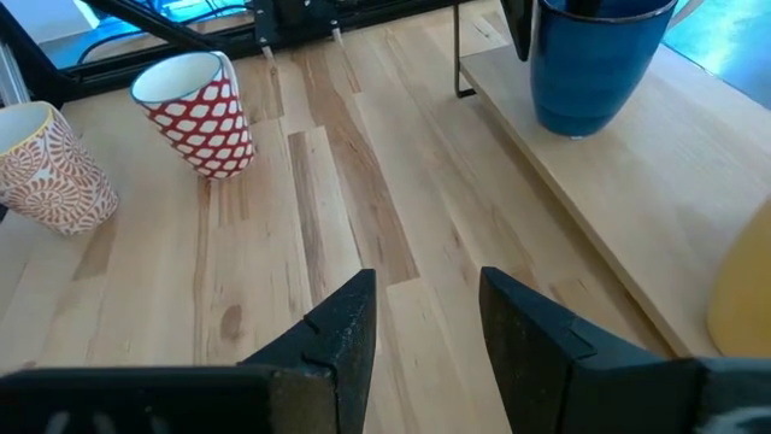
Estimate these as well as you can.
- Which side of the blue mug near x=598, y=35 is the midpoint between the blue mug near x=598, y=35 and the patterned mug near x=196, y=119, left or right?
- Left.
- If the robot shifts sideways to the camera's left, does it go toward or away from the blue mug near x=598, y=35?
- Away from.
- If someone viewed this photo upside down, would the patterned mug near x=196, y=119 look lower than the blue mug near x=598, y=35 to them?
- No.
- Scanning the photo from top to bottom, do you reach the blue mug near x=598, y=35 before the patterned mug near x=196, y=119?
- Yes.
